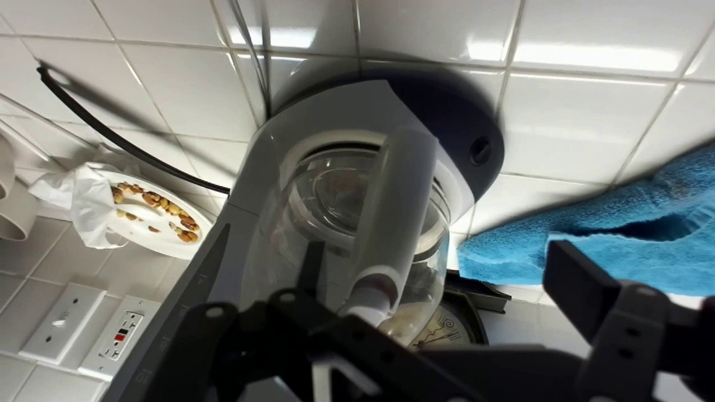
Prompt: Tell me the distance from the camera to the blue cloth at column 586, row 223. Measure in centimeters.
Response: Roughly 36.6 centimeters from the viewpoint.

Prompt: Depth reading at point column 522, row 119, in centimeters?
Response: Roughly 32.7 centimeters from the viewpoint.

Prompt: the depth at point column 99, row 243, in centimeters?
Response: Depth: 55.0 centimeters.

Prompt: How far back from the lens is point column 201, row 72, in centimeters?
Response: 37.0 centimeters.

